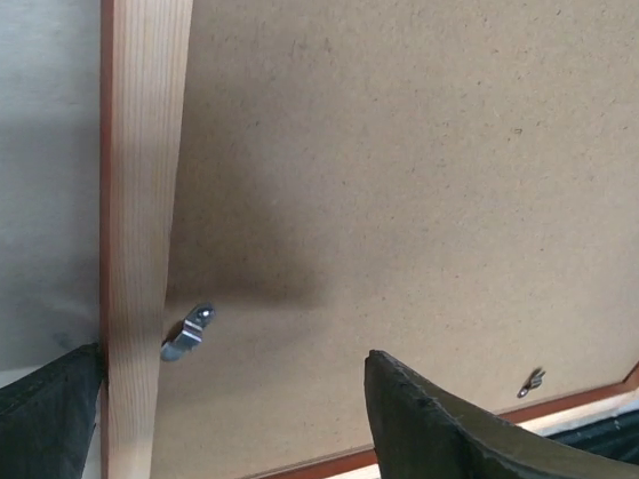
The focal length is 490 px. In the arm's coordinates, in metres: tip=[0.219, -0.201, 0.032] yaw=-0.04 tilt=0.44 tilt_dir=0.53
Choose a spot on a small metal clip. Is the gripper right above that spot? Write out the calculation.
Small metal clip: pixel (533, 383)
Spot straight below the gripper: (219, 328)
Error right in the image ≈ 0.181 m
Error up in the image ≈ -0.098 m
Image right, in the arm's axes = (cos(yaw), sin(yaw)) = (cos(-0.04), sin(-0.04)) = (0.999, -0.040)
Image up, in the arm's axes = (-sin(yaw), cos(yaw)) = (0.040, 0.999)
Move = error right × image right + error up × image up = 0.181 × (0.999, -0.040) + (-0.098) × (0.040, 0.999) = (0.177, -0.105) m
Goal = tip + move = (0.219, -0.201) + (0.177, -0.105) = (0.396, -0.306) m
Length of the move = √(0.177² + (-0.105)²) = 0.206 m
Lined up (within 0.02 m)? 0.206 ≥ 0.02, so no
